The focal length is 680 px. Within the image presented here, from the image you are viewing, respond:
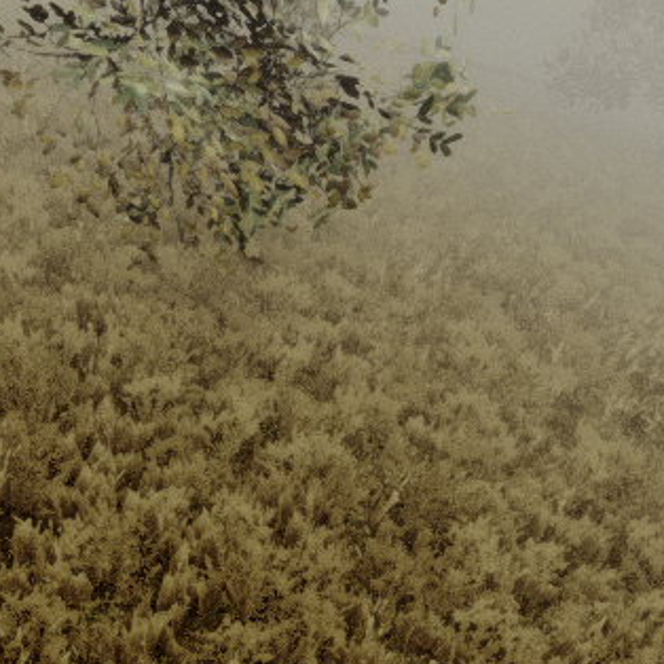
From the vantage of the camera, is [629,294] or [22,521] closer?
[22,521]

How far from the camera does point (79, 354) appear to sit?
248 inches

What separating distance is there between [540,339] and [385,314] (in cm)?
261

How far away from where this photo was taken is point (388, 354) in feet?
25.8

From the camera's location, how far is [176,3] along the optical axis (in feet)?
17.2

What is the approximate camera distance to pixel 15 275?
7.10 meters

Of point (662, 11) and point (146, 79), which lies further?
point (662, 11)

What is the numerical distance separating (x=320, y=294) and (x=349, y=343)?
2.76 ft

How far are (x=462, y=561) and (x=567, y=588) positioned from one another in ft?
3.09

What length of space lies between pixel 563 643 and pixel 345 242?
680 centimetres

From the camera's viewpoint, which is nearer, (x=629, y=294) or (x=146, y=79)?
(x=146, y=79)

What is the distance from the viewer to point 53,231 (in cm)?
784

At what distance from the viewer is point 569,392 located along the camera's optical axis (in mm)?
8380

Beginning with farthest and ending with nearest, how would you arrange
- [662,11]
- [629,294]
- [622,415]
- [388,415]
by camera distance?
1. [662,11]
2. [629,294]
3. [622,415]
4. [388,415]

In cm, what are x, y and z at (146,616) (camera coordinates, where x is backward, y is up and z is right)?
(-392, -176, -115)

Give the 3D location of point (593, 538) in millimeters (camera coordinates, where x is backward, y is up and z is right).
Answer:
(-5930, -1874, 2353)

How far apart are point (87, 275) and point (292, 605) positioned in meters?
4.69

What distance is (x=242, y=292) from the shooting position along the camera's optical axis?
27.8ft

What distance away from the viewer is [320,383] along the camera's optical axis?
23.9ft

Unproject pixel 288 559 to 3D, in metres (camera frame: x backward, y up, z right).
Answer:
(-4.73, -1.67, -0.32)

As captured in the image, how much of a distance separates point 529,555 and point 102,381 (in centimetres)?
392

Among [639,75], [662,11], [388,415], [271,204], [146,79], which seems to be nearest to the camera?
[146,79]
